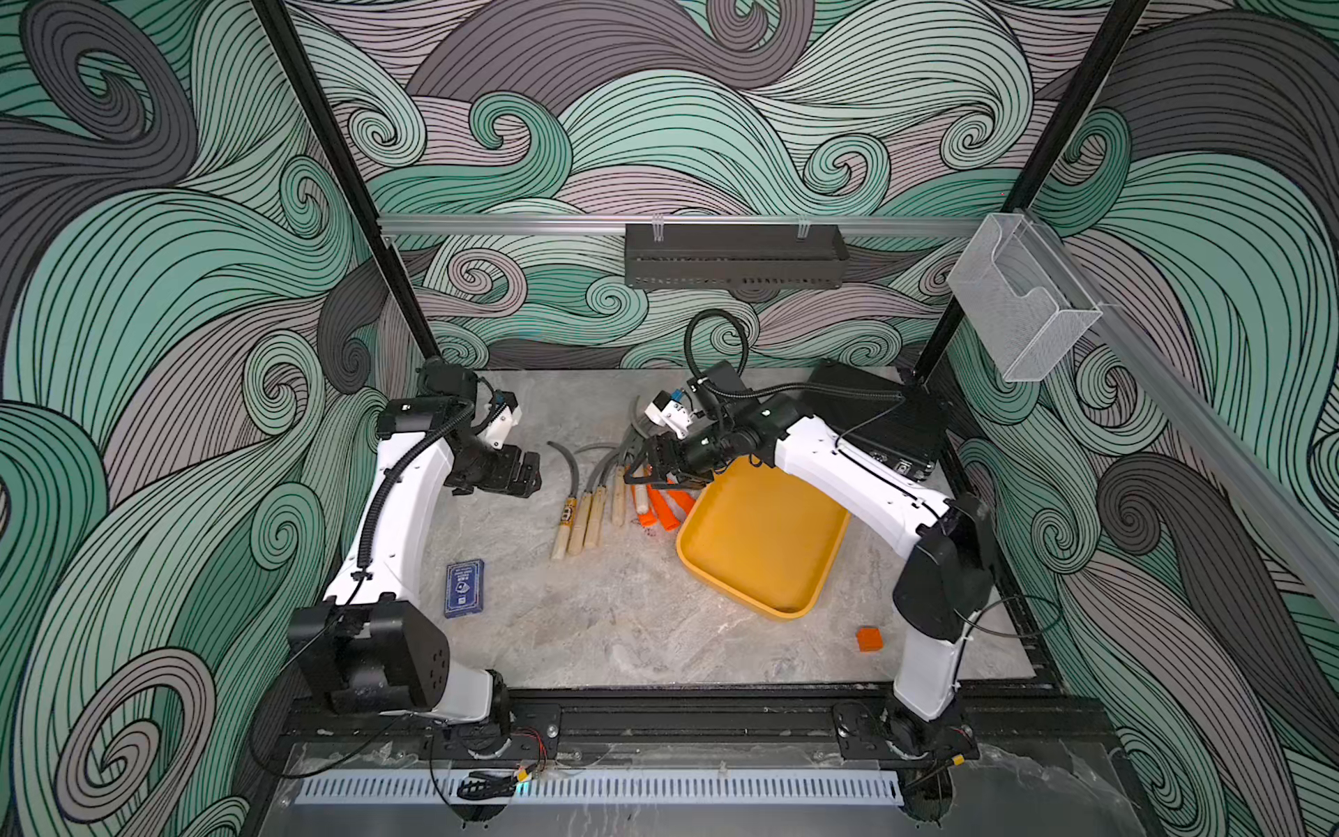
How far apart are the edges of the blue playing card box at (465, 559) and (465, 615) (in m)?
0.094
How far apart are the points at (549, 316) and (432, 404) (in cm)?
64.8
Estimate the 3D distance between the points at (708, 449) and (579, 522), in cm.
38.1
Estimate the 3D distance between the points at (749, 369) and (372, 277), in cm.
85.0
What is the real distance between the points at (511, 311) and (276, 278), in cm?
46.7
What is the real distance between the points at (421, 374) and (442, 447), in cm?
15.4
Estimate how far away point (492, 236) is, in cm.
101.3
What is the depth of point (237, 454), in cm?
68.4
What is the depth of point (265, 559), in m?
0.732
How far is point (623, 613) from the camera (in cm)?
86.6
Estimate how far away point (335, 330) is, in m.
0.886
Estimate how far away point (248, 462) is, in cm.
70.2
